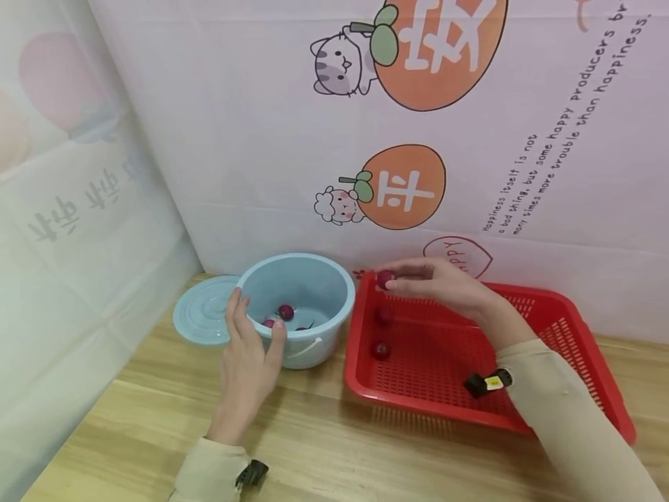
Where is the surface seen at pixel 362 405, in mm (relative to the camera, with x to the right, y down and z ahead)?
(43, 276, 539)

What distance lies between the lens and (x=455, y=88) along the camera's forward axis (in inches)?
15.42

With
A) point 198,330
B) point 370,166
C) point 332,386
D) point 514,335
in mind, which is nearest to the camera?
point 514,335

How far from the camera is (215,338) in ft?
2.045

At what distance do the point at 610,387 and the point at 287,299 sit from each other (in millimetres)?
499

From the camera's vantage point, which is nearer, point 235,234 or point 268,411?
point 268,411

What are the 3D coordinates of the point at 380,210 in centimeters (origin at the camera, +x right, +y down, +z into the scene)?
(7.2, -7.2, 53.8)

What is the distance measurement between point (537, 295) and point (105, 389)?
76.5cm

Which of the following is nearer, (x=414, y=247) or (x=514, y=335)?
(x=514, y=335)

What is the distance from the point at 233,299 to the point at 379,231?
272 mm

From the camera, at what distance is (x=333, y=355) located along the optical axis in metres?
0.608

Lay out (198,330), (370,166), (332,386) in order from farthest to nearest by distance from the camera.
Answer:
(198,330)
(332,386)
(370,166)

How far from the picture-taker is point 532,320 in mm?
621

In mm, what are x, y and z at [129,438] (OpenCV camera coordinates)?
(-314, 320, 480)

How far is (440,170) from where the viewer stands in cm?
46.9

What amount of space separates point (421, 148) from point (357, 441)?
1.544 feet

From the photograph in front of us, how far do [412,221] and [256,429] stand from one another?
0.435 m

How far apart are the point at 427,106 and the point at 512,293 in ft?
1.298

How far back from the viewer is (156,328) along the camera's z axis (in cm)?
64.2

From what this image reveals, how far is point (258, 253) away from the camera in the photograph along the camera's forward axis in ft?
2.173

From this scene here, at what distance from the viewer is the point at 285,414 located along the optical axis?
1.708 ft

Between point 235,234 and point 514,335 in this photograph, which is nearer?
point 514,335

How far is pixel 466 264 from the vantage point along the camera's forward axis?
599 millimetres
